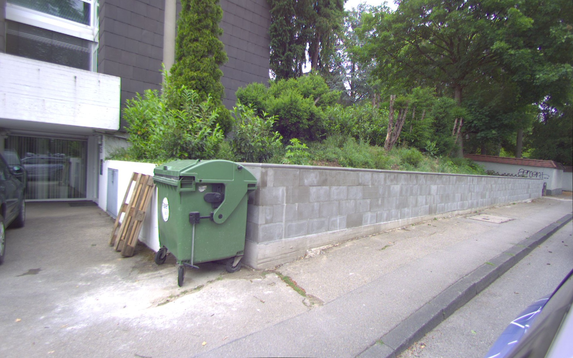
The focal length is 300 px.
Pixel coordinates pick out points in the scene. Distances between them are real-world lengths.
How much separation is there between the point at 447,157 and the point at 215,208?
12731mm

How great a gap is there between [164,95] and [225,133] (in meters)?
1.30

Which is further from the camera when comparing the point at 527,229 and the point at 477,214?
the point at 477,214

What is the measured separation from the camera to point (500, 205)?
38.1ft

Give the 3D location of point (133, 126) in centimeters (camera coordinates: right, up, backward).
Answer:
(-340, 108, -675)

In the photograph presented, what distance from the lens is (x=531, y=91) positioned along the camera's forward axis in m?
16.1

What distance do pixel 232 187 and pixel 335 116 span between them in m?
7.44

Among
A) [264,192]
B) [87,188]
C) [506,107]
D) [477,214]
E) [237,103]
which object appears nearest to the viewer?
[264,192]

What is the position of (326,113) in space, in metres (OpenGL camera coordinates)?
(1.33, 1.80, -8.96)

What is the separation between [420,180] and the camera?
715 cm

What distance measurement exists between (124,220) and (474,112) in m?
19.1

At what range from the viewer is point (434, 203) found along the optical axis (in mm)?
7774

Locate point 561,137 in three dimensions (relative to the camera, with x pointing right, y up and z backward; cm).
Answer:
(1878, 246, -1994)

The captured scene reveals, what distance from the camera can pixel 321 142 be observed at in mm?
9397

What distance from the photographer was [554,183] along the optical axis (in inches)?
765

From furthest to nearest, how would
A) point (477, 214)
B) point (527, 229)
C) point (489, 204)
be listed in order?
point (489, 204)
point (477, 214)
point (527, 229)

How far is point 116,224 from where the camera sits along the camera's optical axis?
192 inches

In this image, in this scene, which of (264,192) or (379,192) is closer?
(264,192)

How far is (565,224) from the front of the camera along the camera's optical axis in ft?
28.6

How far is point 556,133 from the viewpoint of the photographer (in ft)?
68.5

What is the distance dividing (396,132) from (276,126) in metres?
5.63

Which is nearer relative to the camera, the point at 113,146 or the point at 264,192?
the point at 264,192

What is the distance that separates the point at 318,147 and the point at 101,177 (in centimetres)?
612
